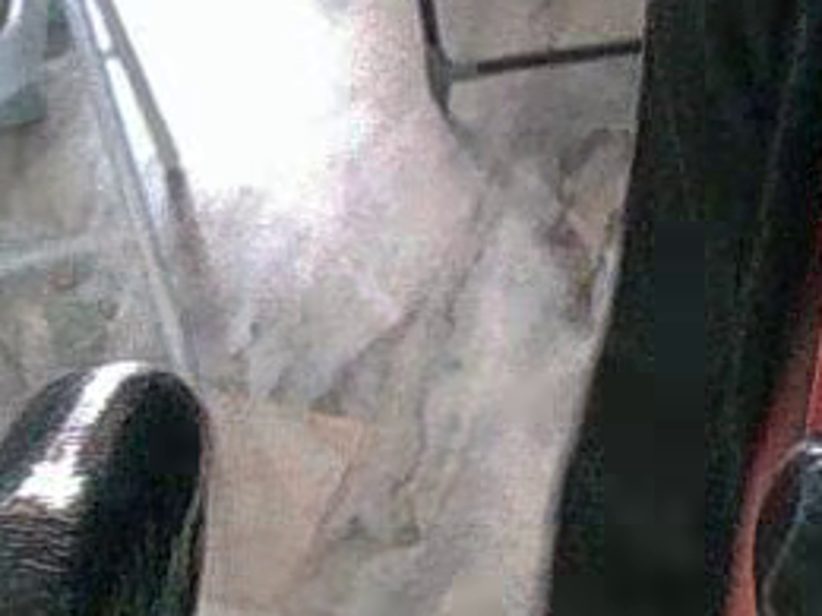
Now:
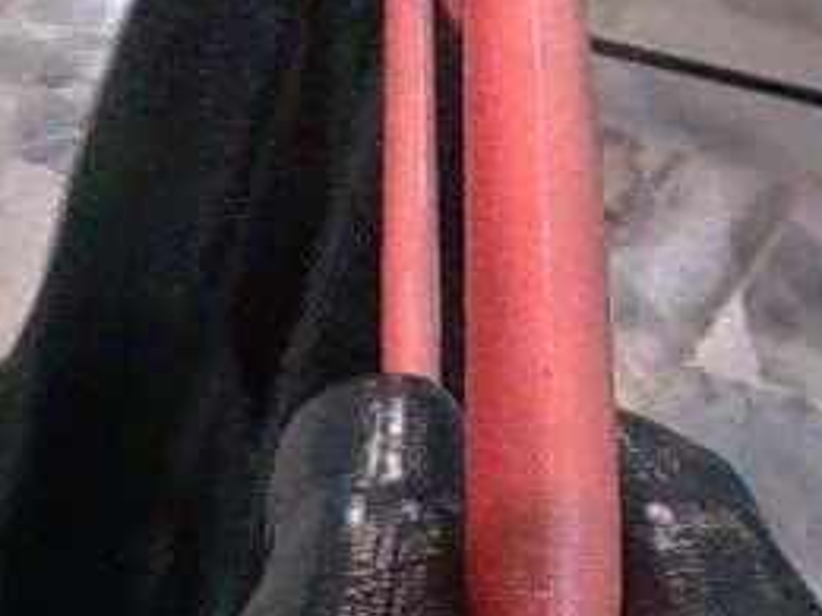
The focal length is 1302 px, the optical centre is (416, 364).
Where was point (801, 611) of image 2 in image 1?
on the gripper
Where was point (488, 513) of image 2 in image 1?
moved
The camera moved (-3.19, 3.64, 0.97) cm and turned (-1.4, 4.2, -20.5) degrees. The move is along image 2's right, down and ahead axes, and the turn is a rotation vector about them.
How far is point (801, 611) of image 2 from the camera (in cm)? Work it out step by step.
In image 1: it moves with the camera, so can't triangulate
Depth ≈ 6.8 cm
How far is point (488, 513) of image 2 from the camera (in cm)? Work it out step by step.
In image 1: it moved, so can't triangulate
Depth ≈ 7.1 cm
